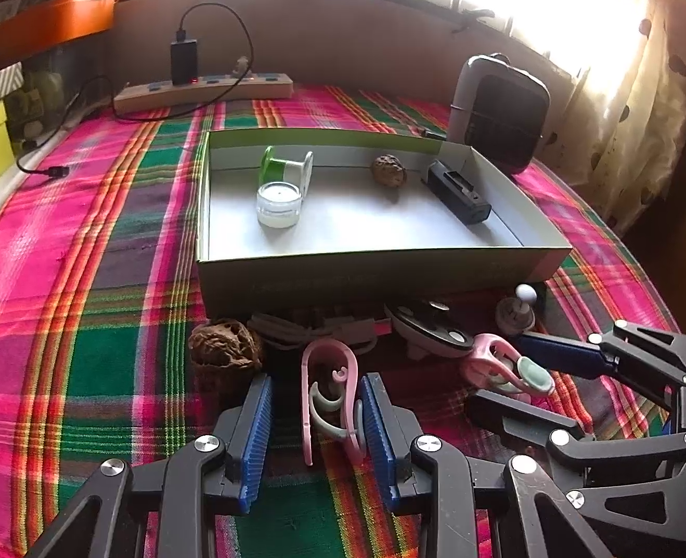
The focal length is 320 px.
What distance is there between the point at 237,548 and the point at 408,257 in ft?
0.46

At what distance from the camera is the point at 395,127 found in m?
0.38

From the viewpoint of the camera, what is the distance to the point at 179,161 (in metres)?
0.24

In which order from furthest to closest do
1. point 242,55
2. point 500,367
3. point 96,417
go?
point 242,55
point 500,367
point 96,417

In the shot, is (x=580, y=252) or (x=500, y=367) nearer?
(x=500, y=367)

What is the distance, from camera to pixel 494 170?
0.847 feet

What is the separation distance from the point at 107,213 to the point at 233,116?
207 mm

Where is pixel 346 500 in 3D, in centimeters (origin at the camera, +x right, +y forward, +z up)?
(0.3, 9.9, -8.2)

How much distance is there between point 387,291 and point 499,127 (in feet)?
0.92

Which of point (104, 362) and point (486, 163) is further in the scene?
point (486, 163)

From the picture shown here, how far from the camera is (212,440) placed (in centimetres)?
7.4

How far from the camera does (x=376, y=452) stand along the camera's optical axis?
8.4 centimetres

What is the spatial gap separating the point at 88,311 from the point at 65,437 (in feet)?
0.22

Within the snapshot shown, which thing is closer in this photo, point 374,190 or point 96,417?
point 96,417

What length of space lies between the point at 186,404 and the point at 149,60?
60.1 centimetres

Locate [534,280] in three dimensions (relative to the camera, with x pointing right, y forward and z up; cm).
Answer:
(14.1, 20.5, 0.1)

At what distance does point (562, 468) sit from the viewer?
0.252 ft

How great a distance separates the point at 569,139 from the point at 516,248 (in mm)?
789

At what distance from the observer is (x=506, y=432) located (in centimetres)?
10.4

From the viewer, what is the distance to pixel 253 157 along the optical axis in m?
0.23

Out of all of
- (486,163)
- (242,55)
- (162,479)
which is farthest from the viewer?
(242,55)

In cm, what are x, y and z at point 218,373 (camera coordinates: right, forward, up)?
(-4.4, 10.5, -3.4)

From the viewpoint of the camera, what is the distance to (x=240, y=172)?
230 mm
